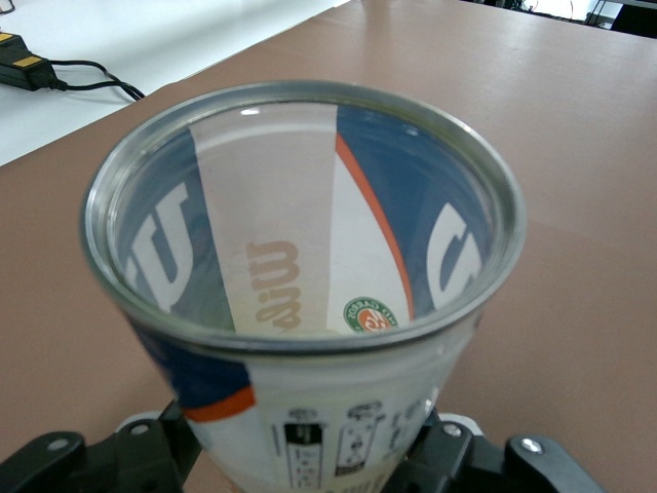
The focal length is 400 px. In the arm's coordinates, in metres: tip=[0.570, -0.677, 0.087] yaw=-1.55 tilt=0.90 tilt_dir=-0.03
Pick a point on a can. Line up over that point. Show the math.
Can: pixel (308, 411)
Where the gripper would land: (305, 472)
Error right in the picture ~ 0.001 m
Error up in the picture ~ -0.041 m, ignoring height (the point only appears above the landing spot because of the viewpoint)
Picture right, in the arm's axes = (cos(yaw), sin(yaw)) = (cos(-1.55), sin(-1.55)) = (0.021, -1.000)
Picture up, in the arm's axes = (-sin(yaw), cos(yaw)) = (1.000, 0.021)
Move = error right * picture right + error up * picture up = 0.001 * (0.021, -1.000) + (-0.041) * (1.000, 0.021) = (-0.041, -0.002) m
Goal = tip + move = (0.570, -0.677) + (-0.041, -0.002) = (0.529, -0.679) m
Length of the move = sqrt((-0.041)**2 + (-0.002)**2) = 0.041 m
Lined up before moving (within 0.02 m)? 0.041 >= 0.02, so no
